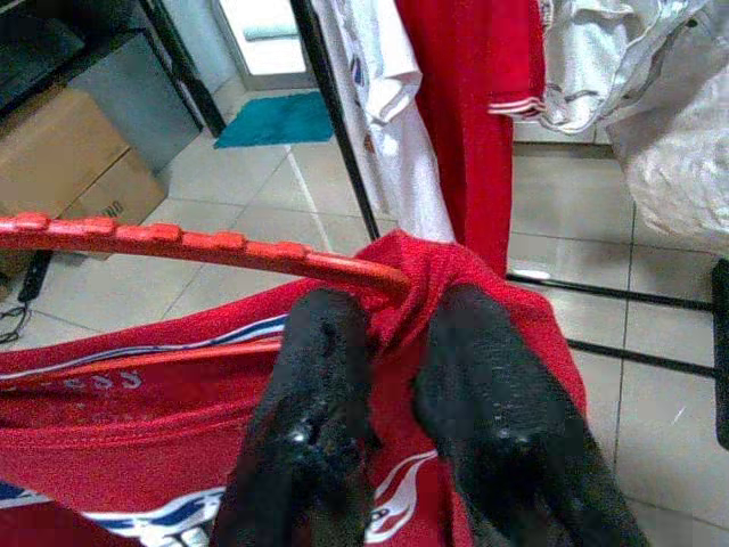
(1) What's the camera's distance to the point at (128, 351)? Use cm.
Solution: 13.5 centimetres
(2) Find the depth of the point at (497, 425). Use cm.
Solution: 6.1 centimetres
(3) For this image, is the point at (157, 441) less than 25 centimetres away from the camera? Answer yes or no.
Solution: yes
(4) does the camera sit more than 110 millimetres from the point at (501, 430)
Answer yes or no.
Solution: no
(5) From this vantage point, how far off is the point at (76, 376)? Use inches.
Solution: 5.5 inches
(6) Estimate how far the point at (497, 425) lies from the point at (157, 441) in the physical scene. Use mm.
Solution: 110 millimetres
